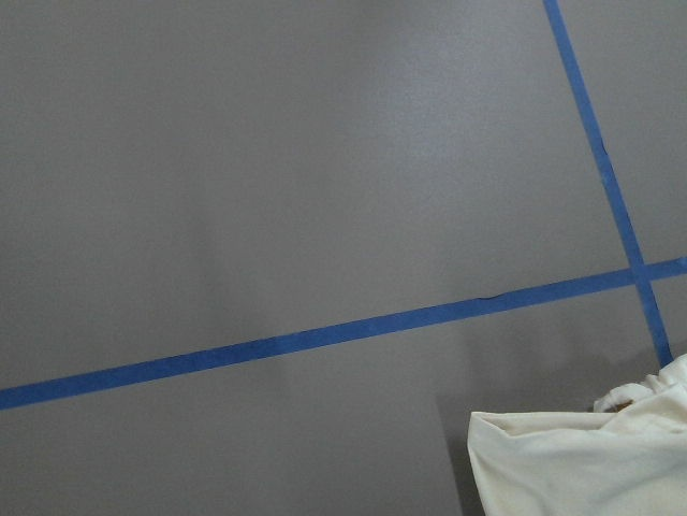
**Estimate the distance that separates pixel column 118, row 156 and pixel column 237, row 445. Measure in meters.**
Approx. 0.171 m

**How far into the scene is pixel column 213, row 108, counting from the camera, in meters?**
Approx. 0.292 m

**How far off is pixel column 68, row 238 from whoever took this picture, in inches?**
Approx. 10.6 in

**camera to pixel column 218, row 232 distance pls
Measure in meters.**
Approx. 0.278 m

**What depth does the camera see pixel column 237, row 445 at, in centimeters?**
Approx. 25.6 cm

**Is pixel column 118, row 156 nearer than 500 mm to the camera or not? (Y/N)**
Y

